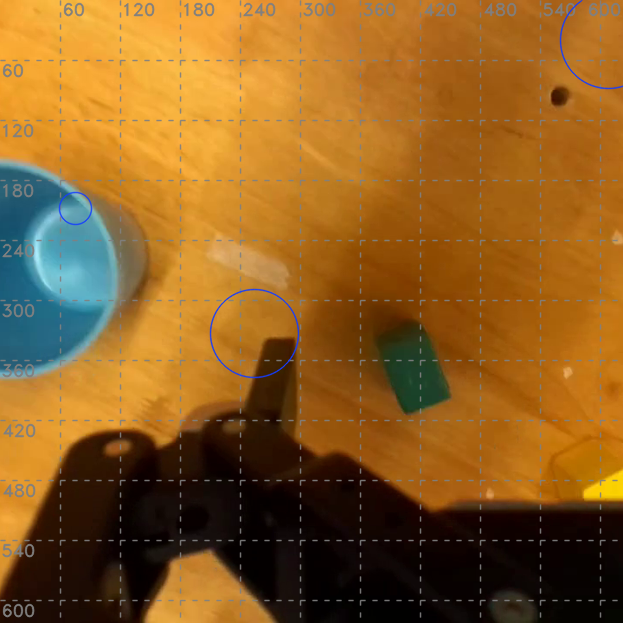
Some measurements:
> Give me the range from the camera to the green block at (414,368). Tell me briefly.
I'd say 27.4cm.
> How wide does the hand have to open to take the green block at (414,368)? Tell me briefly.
My estimate is 2.4cm.
